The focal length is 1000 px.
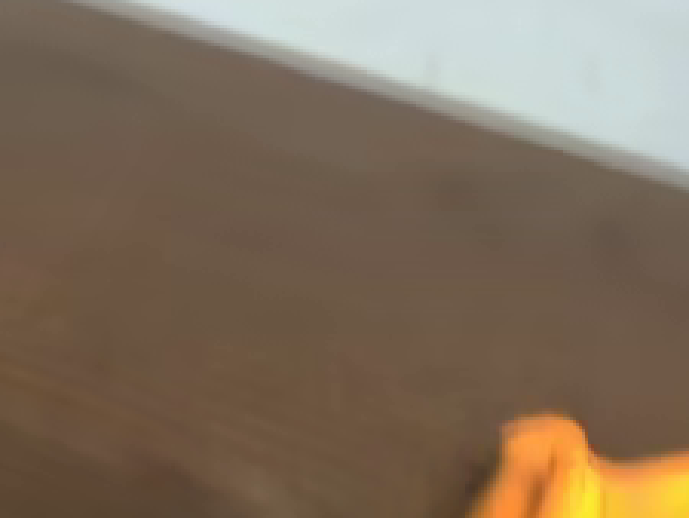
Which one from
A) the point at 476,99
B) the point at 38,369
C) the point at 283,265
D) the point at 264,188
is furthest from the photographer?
the point at 476,99

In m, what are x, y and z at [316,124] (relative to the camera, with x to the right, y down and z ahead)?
(-0.014, -0.072, 0.544)

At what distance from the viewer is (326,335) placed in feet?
1.293

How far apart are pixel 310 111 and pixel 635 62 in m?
0.185

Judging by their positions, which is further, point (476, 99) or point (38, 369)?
point (476, 99)

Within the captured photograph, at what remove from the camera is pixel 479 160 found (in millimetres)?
553

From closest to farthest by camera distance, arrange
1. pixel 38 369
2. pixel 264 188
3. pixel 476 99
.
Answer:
pixel 38 369 → pixel 264 188 → pixel 476 99

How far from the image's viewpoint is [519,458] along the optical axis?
0.918 feet

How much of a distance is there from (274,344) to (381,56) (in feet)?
0.877

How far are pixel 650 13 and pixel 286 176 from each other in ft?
0.739

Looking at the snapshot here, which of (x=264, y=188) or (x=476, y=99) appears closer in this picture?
(x=264, y=188)

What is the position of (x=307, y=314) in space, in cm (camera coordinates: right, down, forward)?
(-1.5, 2.3, 40.3)

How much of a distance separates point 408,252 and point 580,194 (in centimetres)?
13.8

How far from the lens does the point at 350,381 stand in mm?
373

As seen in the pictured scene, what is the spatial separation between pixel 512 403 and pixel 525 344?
0.130 ft

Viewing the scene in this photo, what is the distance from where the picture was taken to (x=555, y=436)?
0.931ft

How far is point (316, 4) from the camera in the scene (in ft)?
1.932

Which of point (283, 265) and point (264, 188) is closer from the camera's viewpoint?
point (283, 265)

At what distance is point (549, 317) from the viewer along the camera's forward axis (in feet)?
1.435

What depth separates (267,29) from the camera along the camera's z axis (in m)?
0.603

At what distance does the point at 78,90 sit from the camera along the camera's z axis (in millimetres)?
519

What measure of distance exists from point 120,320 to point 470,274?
16.2cm

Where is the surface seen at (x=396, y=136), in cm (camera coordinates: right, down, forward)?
(2.9, -6.7, 55.5)
